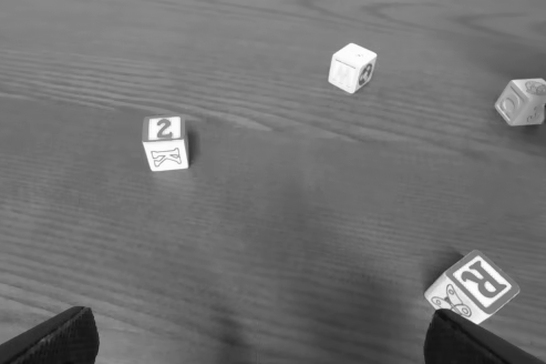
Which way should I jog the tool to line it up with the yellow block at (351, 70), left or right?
right
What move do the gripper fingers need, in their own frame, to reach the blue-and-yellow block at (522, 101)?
22.4 cm right, then 1.4 cm up, then 23.9 cm forward
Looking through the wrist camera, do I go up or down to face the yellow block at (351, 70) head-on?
up
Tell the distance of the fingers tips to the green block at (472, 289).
approximately 15.0 cm
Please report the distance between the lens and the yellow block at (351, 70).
approximately 32.5 cm
